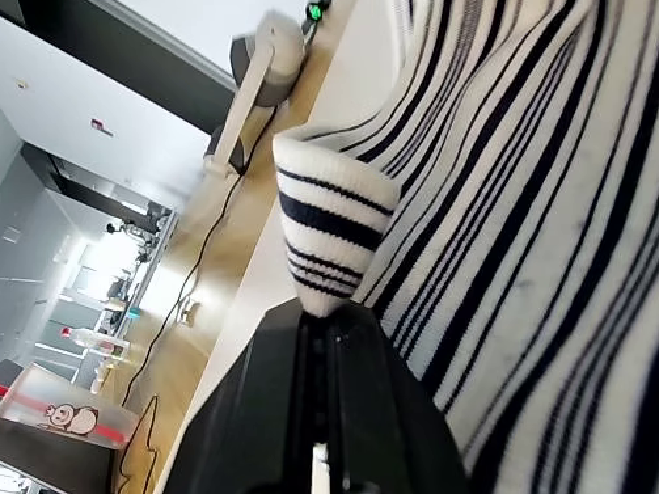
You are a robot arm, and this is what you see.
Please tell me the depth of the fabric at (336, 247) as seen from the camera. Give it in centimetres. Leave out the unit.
7.1
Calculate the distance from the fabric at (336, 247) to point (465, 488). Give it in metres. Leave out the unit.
0.042
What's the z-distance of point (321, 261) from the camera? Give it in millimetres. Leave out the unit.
72
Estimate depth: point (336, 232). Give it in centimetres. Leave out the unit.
7.0
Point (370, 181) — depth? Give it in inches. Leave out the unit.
2.7
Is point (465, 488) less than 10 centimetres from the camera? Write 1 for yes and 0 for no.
1
